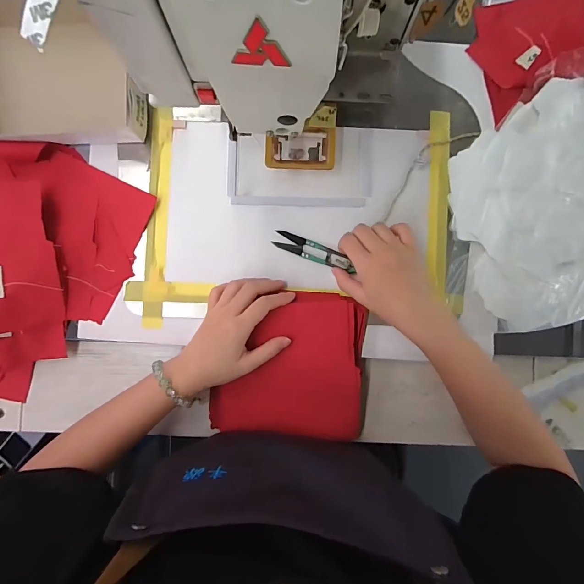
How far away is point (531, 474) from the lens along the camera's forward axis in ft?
1.122

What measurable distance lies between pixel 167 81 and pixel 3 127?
1.012ft

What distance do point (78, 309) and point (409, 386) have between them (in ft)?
1.359

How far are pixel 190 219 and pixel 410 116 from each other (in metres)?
0.292

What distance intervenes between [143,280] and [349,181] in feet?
0.910

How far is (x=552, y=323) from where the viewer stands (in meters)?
0.394

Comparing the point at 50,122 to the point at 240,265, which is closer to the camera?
the point at 240,265

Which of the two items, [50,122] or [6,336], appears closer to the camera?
[6,336]

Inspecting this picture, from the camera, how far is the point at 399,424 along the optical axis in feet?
1.405

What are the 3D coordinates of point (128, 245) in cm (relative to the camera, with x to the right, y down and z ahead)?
(-19.7, -5.5, 41.3)

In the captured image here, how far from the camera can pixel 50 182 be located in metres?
0.414

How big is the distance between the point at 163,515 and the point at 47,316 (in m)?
0.270

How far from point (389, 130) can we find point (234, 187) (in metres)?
0.203

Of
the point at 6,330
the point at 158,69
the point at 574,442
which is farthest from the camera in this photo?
the point at 574,442

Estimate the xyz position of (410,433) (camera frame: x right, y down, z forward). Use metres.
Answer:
(0.147, 0.175, 0.425)

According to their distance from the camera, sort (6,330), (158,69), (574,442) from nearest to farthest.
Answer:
(158,69)
(6,330)
(574,442)

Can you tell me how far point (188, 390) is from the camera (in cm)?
36.0

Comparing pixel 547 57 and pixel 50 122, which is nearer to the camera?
pixel 547 57

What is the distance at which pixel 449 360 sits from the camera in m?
0.342

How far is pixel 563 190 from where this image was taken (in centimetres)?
39.4

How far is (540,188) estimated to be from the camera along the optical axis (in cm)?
39.9

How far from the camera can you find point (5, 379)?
42.3 cm

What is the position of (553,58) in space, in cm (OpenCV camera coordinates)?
(29.7, -26.5, 38.9)
